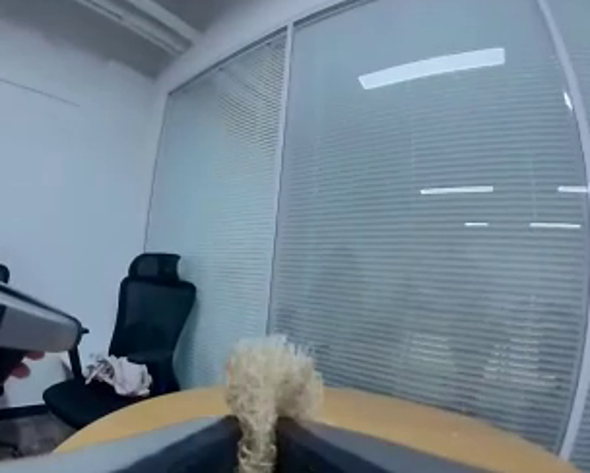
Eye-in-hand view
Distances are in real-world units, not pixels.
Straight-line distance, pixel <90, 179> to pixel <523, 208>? 230 cm
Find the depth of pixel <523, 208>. 78 cm
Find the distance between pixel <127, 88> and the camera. 200 cm
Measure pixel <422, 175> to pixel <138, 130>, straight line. 205 cm
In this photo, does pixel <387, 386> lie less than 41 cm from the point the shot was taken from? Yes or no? No
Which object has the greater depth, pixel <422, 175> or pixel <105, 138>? Pixel <105, 138>
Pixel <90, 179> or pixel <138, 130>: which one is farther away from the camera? Pixel <138, 130>
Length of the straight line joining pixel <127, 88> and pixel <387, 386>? 259 cm
